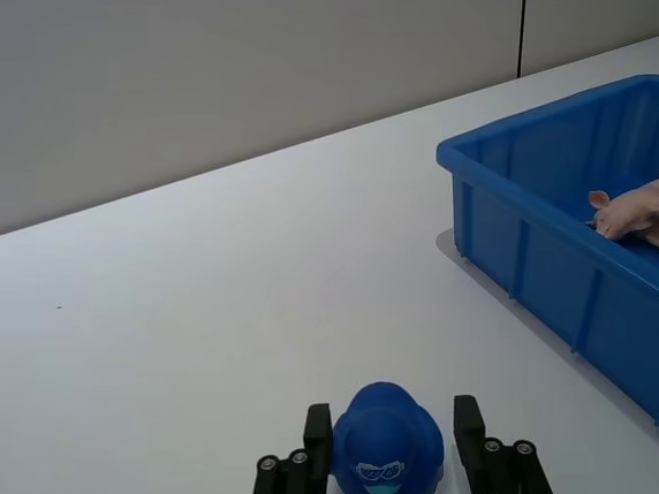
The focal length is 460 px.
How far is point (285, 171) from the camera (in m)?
0.40
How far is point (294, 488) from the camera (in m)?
0.14
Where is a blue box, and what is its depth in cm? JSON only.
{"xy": [634, 309], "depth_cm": 17.5}
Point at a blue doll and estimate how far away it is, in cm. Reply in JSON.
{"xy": [387, 441], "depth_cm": 15.1}
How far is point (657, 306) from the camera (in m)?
0.16
